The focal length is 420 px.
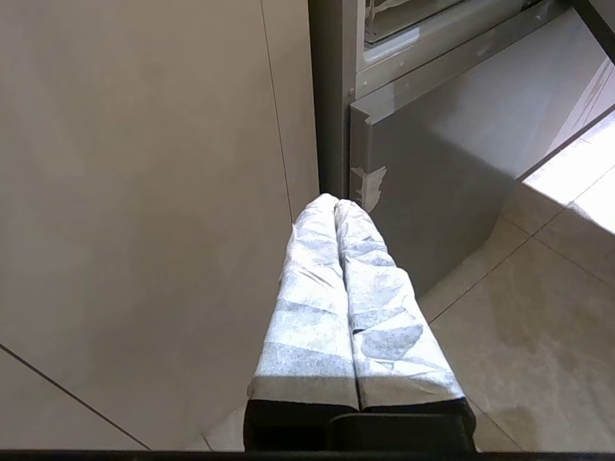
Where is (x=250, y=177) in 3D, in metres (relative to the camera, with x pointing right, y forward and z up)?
(-0.088, 0.644, 0.083)

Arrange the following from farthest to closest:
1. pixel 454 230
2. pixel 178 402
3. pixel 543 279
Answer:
pixel 543 279 > pixel 454 230 > pixel 178 402

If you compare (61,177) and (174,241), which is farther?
(174,241)

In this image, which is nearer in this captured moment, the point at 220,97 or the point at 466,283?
the point at 220,97

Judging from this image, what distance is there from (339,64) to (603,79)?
1338mm

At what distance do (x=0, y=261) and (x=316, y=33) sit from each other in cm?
49.5

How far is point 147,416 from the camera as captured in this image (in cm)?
86.7

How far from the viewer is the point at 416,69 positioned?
2.300 feet

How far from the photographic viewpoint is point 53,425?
0.688 m

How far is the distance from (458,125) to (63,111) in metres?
0.649

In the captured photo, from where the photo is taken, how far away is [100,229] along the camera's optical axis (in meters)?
0.523

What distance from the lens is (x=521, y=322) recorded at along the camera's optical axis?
1263 millimetres

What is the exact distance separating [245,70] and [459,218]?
2.484 feet

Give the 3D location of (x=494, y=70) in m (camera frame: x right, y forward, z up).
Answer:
(0.335, 0.752, 0.287)

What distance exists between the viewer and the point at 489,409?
1.108m

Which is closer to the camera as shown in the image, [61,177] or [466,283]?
[61,177]

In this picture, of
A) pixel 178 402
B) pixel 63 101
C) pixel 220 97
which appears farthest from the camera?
pixel 178 402

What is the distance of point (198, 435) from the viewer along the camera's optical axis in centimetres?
108.2

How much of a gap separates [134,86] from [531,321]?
1.259 metres

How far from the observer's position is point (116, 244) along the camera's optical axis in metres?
0.553

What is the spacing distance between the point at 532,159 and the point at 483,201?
19.05 inches

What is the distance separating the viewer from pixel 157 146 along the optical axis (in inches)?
19.98

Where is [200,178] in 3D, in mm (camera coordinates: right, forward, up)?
(-150, 581, 73)
